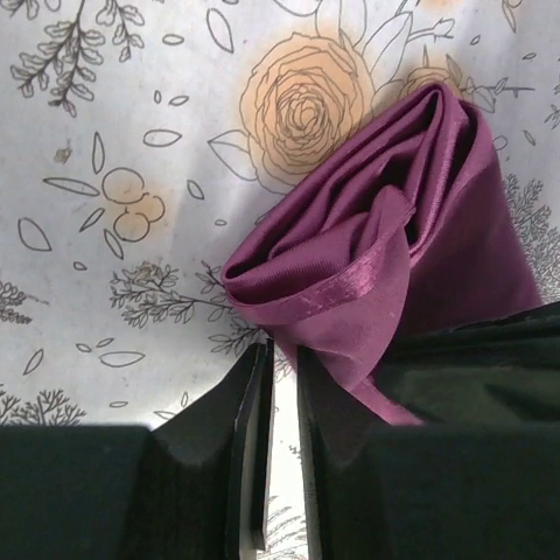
Guess how far the thin cloth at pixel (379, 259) is from the lens. Give it in m. Round it.
0.12
Which way must you shift to be aligned with the thin cloth: left or right?
right
